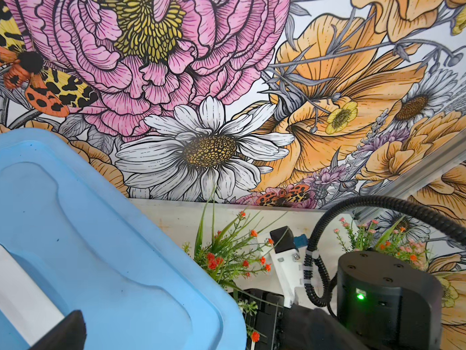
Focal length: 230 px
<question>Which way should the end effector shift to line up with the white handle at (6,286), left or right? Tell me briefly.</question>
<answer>Hmm, left.</answer>
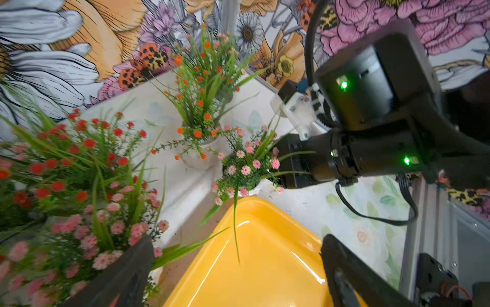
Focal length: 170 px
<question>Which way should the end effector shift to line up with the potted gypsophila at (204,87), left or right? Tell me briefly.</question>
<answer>Hmm, left.</answer>
